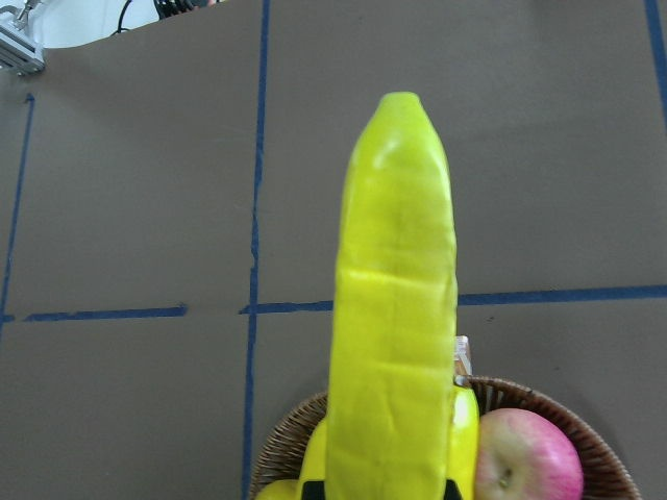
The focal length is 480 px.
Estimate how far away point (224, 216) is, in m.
0.557
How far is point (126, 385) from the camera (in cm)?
55.7
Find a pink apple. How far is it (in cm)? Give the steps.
Position in the image: (526, 457)
Edges: (478, 454), (576, 454)
Apparent size = 576 - 478 = 98 px
True size ≈ 6.5 cm
Depth = focal length · true size / apparent size = 480 · 6.5 / 98 = 31.8 cm
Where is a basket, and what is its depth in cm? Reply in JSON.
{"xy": [608, 479], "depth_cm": 34.2}
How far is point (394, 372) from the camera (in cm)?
9.9
